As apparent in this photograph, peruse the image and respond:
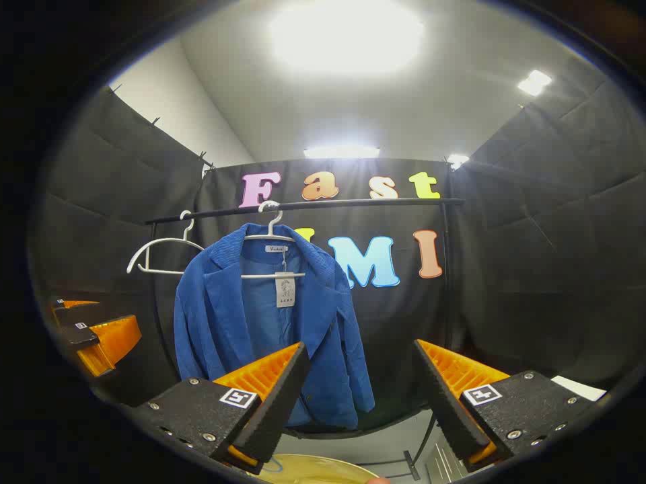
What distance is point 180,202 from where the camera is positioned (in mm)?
1161

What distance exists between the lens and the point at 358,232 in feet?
3.701

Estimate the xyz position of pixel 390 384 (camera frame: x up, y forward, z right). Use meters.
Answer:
(-0.849, 0.852, 0.313)

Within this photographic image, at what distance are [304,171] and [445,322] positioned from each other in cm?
135.2

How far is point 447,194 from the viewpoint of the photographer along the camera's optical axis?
1206 millimetres

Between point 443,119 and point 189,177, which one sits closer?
point 189,177

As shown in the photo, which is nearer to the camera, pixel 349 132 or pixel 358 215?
pixel 358 215

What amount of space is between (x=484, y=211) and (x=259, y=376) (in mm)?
1167

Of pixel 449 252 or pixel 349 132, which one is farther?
pixel 349 132

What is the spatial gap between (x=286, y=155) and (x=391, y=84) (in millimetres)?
2022

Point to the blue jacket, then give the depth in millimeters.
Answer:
(264, 323), 449 millimeters

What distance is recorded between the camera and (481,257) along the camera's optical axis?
2.778ft

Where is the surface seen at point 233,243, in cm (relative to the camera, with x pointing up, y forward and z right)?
(-0.3, 40.1, -17.8)

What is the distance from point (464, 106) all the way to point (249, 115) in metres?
2.685

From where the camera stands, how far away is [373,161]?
1.389 meters

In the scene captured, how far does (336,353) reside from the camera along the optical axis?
1.578ft

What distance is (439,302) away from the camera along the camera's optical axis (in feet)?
3.135

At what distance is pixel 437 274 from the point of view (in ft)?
3.216
